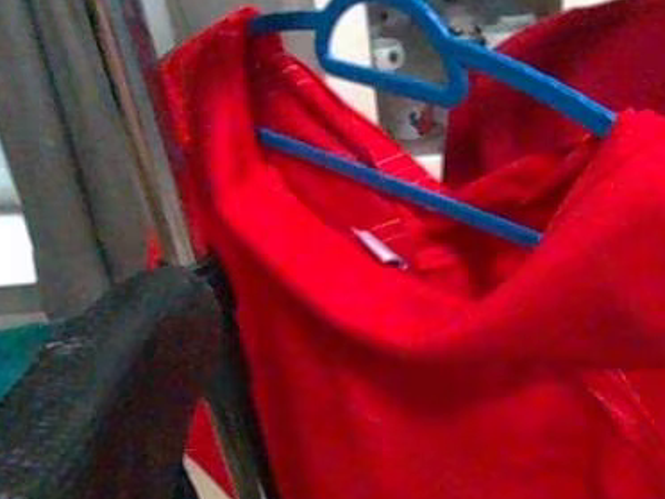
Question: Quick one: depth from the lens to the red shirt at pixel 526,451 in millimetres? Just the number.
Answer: 290

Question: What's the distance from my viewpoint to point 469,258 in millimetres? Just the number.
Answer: 291

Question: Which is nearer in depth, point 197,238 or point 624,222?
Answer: point 624,222

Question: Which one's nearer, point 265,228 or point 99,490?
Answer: point 99,490

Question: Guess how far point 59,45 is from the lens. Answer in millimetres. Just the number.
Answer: 1163

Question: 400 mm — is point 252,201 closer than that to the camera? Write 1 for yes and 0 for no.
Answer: 1

